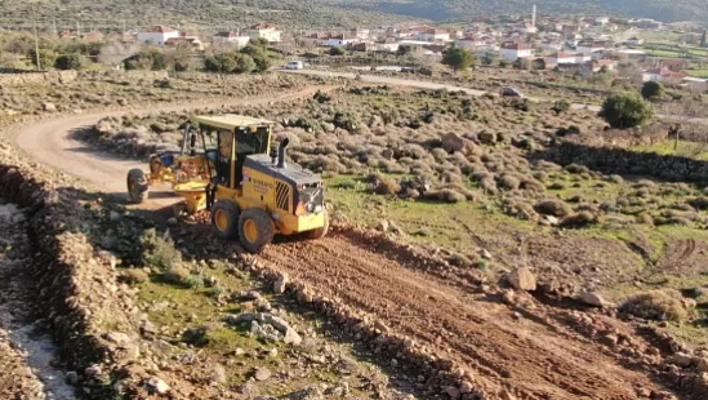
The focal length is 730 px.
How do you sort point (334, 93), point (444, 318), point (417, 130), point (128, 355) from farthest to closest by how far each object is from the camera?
point (334, 93) > point (417, 130) > point (444, 318) > point (128, 355)

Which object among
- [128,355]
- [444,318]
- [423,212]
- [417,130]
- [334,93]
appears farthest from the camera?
[334,93]

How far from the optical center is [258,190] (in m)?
17.1

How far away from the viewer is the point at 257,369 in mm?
11740

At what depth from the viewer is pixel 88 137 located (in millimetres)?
30499

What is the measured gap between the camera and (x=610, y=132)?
1736 inches

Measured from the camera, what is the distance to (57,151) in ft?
90.2

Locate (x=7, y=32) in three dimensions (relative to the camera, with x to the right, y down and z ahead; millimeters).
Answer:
(-36296, -17482, 75574)

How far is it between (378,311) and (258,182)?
4589 mm

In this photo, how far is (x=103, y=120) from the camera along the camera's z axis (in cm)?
3334

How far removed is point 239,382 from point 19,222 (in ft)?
34.9

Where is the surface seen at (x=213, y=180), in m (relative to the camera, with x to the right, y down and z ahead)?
(-3.54, -0.50, 18.39)

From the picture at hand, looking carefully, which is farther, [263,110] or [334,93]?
[334,93]

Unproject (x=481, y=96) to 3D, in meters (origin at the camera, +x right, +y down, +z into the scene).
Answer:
(10.94, -8.91, 63.59)

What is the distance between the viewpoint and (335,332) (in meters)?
13.7

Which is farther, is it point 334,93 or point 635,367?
point 334,93

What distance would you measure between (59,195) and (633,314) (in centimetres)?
1470

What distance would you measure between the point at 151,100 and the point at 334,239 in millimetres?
29998

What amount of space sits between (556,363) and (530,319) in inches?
75.5

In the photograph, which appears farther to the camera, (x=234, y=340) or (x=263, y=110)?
(x=263, y=110)

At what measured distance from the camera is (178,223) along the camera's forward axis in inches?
743

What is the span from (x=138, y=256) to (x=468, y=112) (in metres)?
38.4

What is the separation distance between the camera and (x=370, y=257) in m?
17.3
